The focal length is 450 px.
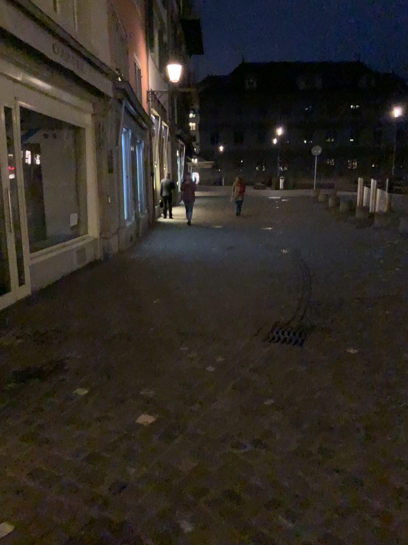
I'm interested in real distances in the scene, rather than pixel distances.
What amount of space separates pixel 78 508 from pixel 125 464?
357 mm

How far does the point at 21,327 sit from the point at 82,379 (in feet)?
4.80

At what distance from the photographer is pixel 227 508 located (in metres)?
1.89

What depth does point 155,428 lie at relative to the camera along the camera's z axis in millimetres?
2568

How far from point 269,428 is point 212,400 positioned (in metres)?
0.48

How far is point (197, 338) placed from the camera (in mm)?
4156

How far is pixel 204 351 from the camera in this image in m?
3.84

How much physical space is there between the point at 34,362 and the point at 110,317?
127cm

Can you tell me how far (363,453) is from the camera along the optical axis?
232cm

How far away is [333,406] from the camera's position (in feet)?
9.36

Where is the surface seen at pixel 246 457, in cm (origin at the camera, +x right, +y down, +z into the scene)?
(22, 96, 228)

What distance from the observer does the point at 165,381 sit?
321cm

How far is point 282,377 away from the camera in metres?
3.33

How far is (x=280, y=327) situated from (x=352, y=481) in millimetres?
2444

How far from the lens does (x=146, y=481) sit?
2086 millimetres

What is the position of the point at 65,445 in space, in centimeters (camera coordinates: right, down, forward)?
(-73, 94, 239)

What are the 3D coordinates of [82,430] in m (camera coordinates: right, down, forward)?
(-0.68, 0.92, 2.54)
